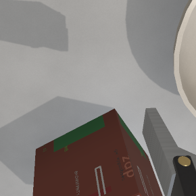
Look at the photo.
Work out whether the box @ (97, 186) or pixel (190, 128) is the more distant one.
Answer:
Pixel (190, 128).
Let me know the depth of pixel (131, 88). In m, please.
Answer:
Approx. 0.233m.
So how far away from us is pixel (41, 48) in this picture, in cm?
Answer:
Approx. 20.4cm.
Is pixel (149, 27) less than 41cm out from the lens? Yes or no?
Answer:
Yes.
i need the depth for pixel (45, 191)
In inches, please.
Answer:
Approx. 8.4in.
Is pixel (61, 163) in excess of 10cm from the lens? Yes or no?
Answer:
Yes.
